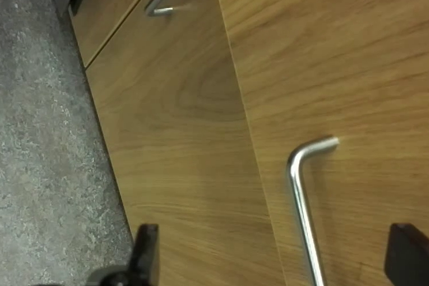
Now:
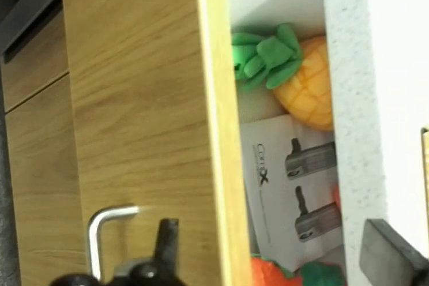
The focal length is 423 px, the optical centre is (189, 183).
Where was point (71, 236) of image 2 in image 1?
[168, 189]
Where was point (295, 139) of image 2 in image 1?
hidden
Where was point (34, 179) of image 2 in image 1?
[122, 133]
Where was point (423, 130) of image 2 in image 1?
out of view
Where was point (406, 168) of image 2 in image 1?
out of view
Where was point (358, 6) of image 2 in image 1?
out of view
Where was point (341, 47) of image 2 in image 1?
out of view
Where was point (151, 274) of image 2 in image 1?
on the gripper
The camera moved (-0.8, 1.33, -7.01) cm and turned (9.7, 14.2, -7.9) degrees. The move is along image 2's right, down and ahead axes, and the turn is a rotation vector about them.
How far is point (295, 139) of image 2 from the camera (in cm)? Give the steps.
Match in image 1: hidden, so can't triangulate
Estimated depth ~ 43.3 cm
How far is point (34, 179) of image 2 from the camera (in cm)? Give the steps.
Match in image 1: (122, 133)
Lens distortion: small
Corrected for the turn = (122, 133) rotated by (-9.7, -14.2, 7.9) degrees = (12, 187)
Disparity in x = 12 - 34 = -22 px
Pixels from centre = 12 - 189 = -177 px
Depth = (focal length * move right - pixels from centre * move ahead) / disparity = (423 * (-0.8) - (-177) * (-7.01)) / (-22) = (-338.4 - 1240.77) / (-22) = -1579.17 / (-22) = 71.8 cm
